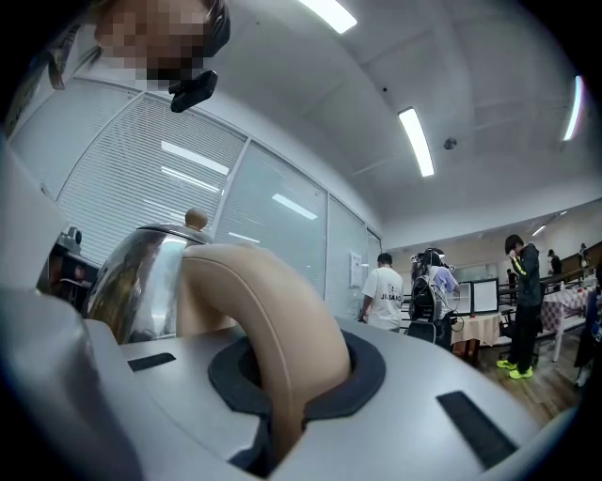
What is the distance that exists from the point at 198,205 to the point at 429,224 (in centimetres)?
378.5

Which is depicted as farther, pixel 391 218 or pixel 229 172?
pixel 391 218

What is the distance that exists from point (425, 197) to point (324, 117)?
2.77 meters

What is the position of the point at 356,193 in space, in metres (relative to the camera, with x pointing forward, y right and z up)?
(2.461, 1.010, 0.891)

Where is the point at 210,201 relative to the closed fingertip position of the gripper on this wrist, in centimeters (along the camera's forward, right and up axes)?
(69.2, -58.3, 30.7)

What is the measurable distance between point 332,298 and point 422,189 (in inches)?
132.46

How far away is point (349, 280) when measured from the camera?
1.74m

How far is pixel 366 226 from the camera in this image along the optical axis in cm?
242.2

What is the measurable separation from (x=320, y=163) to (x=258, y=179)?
107.4 cm

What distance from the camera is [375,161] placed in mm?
2500

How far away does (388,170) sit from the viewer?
260.6cm

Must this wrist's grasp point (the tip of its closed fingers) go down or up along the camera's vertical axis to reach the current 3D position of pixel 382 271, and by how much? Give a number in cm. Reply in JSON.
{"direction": "down", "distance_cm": 26.9}

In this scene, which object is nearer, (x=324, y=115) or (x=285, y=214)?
(x=285, y=214)

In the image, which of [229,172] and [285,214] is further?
[285,214]

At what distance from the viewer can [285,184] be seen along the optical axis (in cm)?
127.3

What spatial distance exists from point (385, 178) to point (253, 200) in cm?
310.4

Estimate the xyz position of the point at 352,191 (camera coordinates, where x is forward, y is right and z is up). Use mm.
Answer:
(2320, 867, 869)

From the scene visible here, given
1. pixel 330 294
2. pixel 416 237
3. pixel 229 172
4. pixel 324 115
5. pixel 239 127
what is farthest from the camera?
pixel 416 237

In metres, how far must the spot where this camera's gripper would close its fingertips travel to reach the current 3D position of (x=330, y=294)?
1.45

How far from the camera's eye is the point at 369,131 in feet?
6.47

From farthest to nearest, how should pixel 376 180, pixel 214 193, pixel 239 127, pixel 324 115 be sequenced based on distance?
pixel 376 180 > pixel 324 115 > pixel 239 127 > pixel 214 193

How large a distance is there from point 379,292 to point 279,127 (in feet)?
6.94

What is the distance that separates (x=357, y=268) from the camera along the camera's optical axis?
6.378 feet

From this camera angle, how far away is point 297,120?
1638 millimetres

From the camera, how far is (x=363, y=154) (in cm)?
242.3

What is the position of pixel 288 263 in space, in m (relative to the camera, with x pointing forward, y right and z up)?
(1.138, -0.115, -0.183)

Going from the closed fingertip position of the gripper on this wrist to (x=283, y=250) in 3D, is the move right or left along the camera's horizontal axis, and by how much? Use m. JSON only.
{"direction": "left", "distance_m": 0.144}
